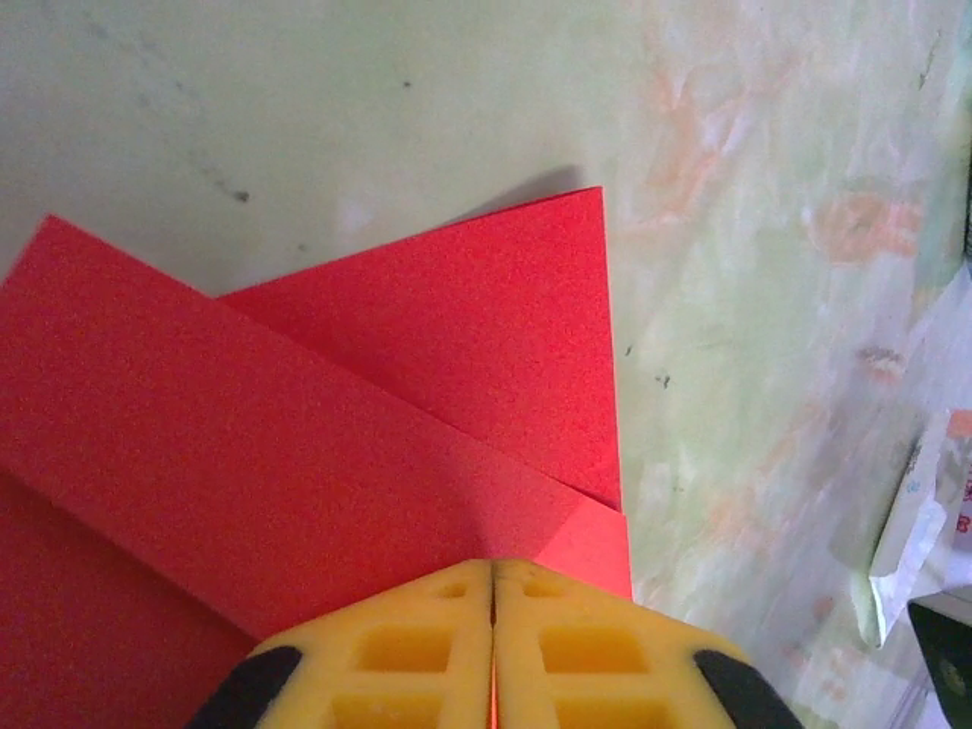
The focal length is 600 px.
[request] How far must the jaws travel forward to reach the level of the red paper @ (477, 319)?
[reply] about 0.7 centimetres
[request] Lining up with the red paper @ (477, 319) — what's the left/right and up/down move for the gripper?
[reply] 0.2 centimetres to the left / 3.7 centimetres up
